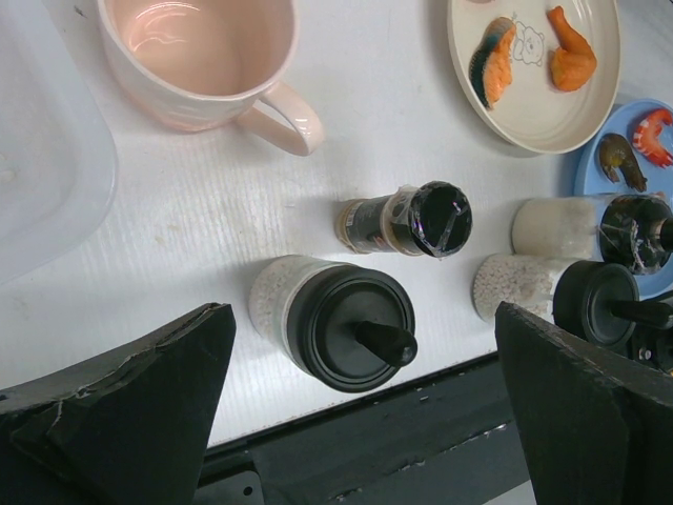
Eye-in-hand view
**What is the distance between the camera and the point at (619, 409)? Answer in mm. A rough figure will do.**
72 mm

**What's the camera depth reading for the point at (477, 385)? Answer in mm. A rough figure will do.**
394 mm

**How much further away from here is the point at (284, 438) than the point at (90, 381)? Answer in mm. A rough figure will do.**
242 mm

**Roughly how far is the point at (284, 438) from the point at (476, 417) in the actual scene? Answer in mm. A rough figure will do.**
176 mm

